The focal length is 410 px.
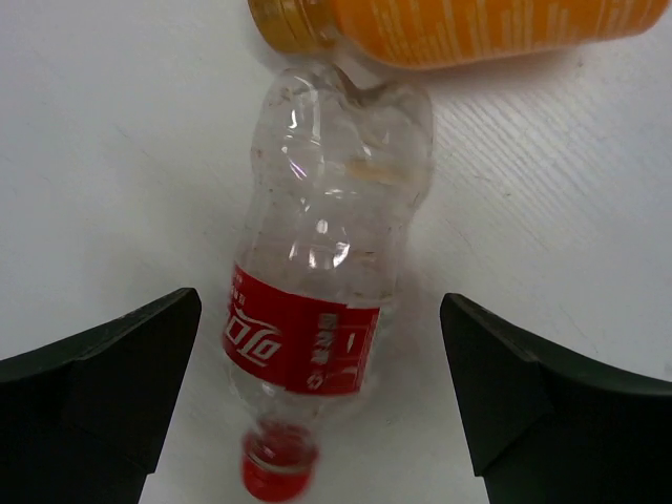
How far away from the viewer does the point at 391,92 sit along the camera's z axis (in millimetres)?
163

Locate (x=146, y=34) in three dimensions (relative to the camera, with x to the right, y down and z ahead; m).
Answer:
(-0.082, -0.097, 0.176)

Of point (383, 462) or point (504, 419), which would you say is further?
point (383, 462)

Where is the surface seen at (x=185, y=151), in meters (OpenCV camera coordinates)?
(-0.068, -0.048, 0.183)

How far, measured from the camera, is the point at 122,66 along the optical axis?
180 millimetres

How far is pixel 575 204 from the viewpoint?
16.5 cm

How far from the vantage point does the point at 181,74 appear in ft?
0.581

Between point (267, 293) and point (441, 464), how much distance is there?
12.6 cm

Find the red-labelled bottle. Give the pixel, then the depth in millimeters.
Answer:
[320,264], 148 millimeters

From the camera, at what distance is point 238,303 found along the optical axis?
5.81 inches

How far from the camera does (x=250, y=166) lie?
181mm

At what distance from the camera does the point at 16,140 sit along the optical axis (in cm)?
19.3

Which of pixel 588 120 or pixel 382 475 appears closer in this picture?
pixel 588 120

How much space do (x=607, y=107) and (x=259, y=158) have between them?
139 mm

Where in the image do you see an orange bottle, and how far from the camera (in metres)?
(473,25), 0.113 metres

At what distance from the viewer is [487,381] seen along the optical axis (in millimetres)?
107

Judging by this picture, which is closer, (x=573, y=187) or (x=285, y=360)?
(x=285, y=360)

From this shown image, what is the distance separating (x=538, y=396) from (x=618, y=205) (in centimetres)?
12.1
